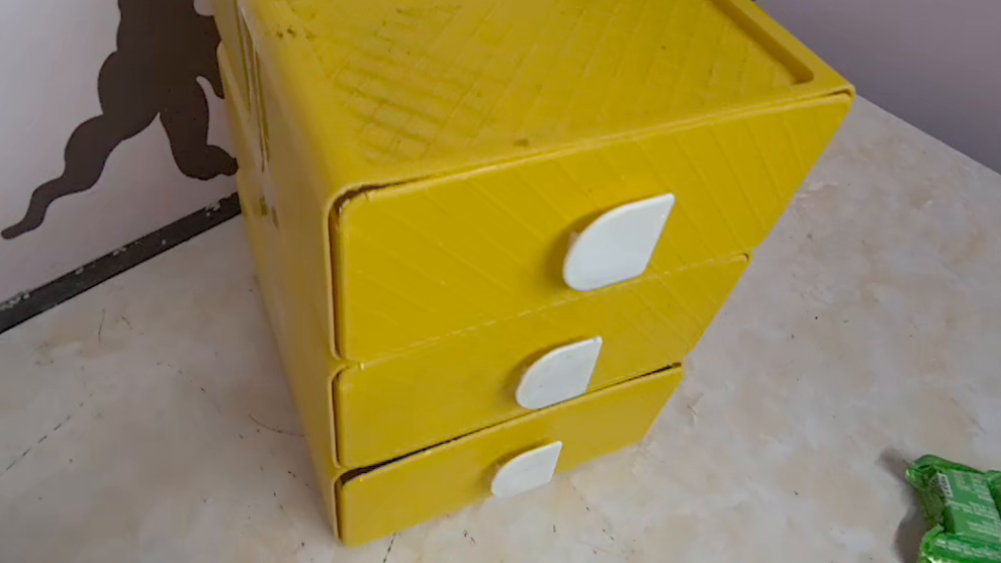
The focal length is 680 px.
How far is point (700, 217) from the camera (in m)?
0.247
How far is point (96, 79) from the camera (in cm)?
41.4
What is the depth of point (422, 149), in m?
0.195
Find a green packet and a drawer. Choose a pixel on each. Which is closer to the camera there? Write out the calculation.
Green packet: pixel (977, 559), depth ≈ 36.8 cm
Drawer: pixel (390, 496), depth ≈ 31.7 cm
Depths: 31.7 < 36.8
Closer: drawer
